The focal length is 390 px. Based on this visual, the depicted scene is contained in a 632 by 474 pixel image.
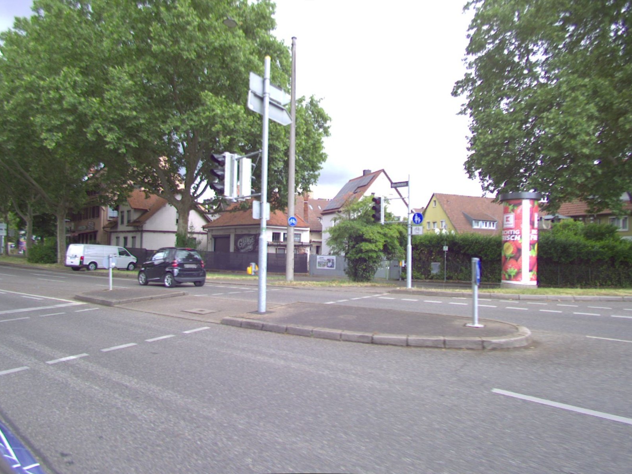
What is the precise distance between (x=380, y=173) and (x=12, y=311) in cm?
4154

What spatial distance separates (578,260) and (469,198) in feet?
107

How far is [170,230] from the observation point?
39.2 meters

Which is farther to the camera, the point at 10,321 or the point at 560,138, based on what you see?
the point at 560,138

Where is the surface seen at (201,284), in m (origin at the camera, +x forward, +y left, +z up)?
(14.72, 4.28, -1.74)

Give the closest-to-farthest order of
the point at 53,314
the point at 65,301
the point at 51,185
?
the point at 53,314 < the point at 65,301 < the point at 51,185

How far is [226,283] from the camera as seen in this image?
18527 millimetres

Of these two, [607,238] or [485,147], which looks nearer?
[485,147]

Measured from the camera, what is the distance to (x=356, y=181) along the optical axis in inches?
2074

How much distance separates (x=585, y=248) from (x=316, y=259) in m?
19.2

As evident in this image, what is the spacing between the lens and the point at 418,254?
28968 mm

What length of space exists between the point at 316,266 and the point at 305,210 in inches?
1097

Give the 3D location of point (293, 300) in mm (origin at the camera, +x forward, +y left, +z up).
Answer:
(11082, 637, -1741)

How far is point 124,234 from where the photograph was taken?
40054 mm

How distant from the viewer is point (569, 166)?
745 inches

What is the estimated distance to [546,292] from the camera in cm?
1279

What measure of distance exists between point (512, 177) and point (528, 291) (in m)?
9.18

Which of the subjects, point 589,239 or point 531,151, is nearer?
point 531,151

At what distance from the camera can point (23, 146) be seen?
2800cm

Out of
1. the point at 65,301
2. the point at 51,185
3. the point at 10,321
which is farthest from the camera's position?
the point at 51,185

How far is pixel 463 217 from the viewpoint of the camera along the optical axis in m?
55.3

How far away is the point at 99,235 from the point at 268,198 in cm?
4200

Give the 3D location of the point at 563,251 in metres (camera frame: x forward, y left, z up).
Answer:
(27.70, -17.28, -0.95)
